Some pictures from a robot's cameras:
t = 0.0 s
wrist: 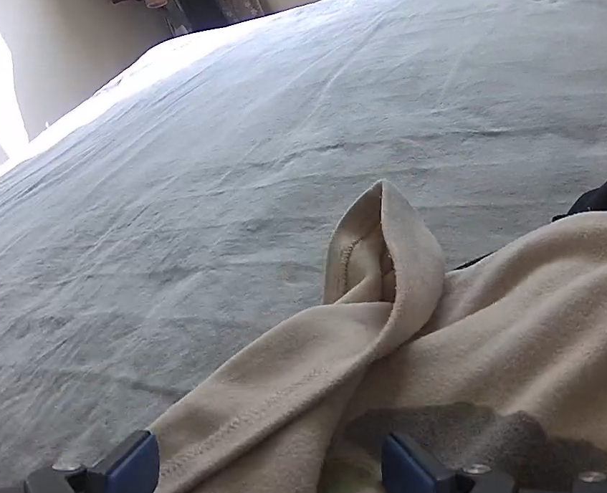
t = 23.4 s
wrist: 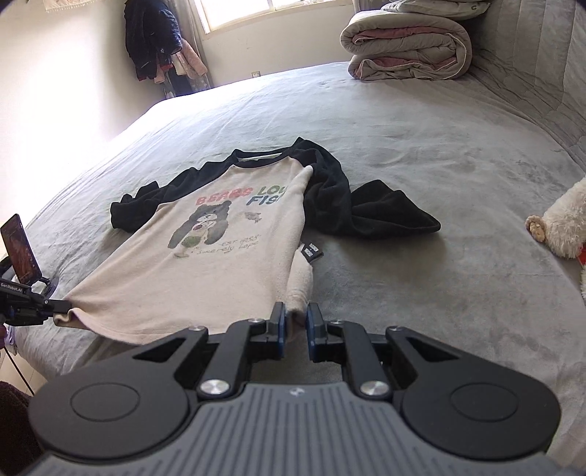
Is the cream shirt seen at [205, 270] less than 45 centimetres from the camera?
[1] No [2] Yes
2
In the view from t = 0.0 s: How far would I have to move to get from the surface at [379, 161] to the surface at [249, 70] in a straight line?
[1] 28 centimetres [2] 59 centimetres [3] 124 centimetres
2
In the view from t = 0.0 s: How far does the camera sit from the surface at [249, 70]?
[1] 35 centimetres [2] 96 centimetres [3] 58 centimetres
2
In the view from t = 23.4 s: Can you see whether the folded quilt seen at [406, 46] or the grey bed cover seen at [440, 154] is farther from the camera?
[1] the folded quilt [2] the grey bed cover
1
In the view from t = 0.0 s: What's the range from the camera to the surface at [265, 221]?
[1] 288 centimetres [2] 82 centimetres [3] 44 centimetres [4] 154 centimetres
3
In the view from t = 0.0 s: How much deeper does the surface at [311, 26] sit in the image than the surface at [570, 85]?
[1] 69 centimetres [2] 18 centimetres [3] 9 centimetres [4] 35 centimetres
1
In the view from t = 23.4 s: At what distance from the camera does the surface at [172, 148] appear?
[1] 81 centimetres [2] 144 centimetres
1
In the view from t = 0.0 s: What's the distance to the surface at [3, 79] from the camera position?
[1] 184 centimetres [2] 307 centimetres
1
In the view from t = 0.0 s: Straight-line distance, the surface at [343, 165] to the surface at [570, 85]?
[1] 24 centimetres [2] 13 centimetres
1
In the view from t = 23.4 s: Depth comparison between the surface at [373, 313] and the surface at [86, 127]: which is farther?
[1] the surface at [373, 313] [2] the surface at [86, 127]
2
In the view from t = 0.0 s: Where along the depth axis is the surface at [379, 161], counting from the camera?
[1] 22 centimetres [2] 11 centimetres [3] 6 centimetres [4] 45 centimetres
4
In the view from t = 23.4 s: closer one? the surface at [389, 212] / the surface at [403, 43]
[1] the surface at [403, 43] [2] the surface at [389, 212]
2
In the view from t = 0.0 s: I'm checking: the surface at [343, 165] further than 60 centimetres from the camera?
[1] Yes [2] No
2
